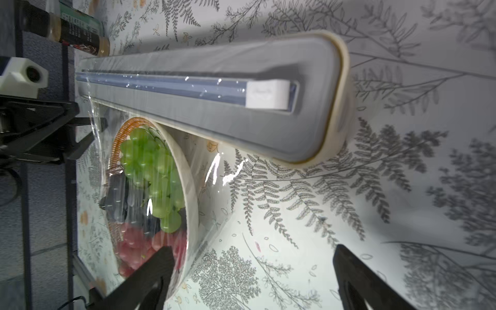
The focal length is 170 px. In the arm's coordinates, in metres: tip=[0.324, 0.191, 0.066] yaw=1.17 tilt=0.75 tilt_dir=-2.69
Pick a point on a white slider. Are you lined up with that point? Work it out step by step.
White slider: at (268, 93)
Spot straight below the gripper: (291, 223)
Gap right in the picture ≈ 0.016 m, ignoring height (the point only appears left of the landing spot because of the viewpoint)
Gap up in the picture ≈ 0.076 m
Picture right, in the arm's axes = (cos(yaw), sin(yaw)) = (cos(1.17), sin(1.17)) = (0.390, 0.921)
Picture up, in the arm's axes = (-sin(yaw), cos(yaw)) = (-0.921, 0.390)
Move = gap right × picture right + gap up × picture up = 0.016 × (0.390, 0.921) + 0.076 × (-0.921, 0.390) = (-0.064, 0.044) m
New position = tip + move = (0.324, 0.191) + (-0.064, 0.044) = (0.260, 0.235) m
Distance to move = √((-0.064)² + 0.044²) = 0.078 m
Lined up (within 0.02 m)? 0.078 ≥ 0.02, so no
